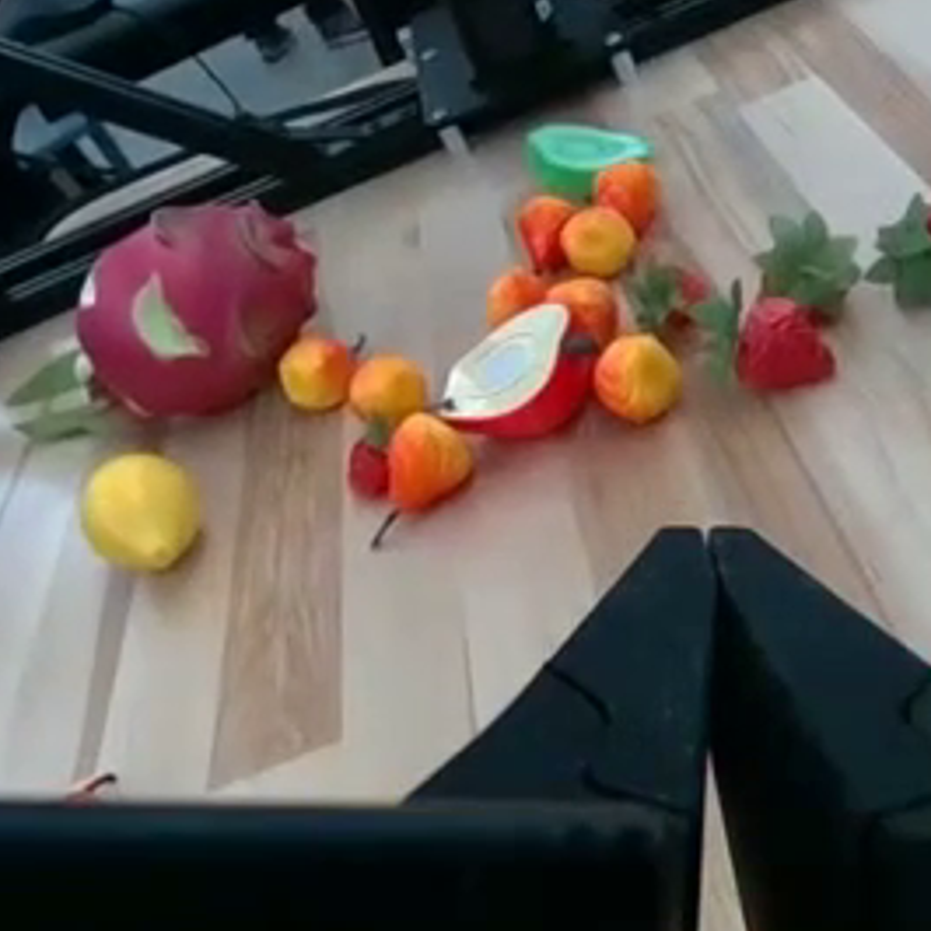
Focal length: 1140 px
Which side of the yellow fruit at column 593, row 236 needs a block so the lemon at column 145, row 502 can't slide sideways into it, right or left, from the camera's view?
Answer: Left
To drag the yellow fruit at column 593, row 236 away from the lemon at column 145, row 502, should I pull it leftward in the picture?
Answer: No
